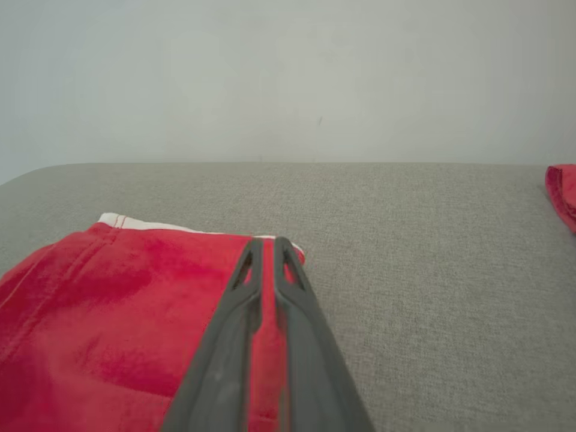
What's the depth to the spot at <225, 86>? Roughly is fine.
=> 502 mm
how far away is the spot at <413, 399> from the spot at <423, 395>
Roughly is fine.
=> 6 mm
Compute the depth difference, the spot at <145, 63> minus the spot at <562, 151>. Roughly is fine.
=> 108 mm
What's the distance to the spot at <393, 370> from the camera position? Roughly is fine.
=> 149 mm
Report the depth value at the spot at <66, 68>. Roughly is fine.
=> 570 mm
Looking at this photo, what's the depth of the spot at <413, 399>? Roughly is fine.
=> 137 mm
How far does the spot at <423, 395> lie from the point of view of this shot? Roughly is fine.
=> 138 mm
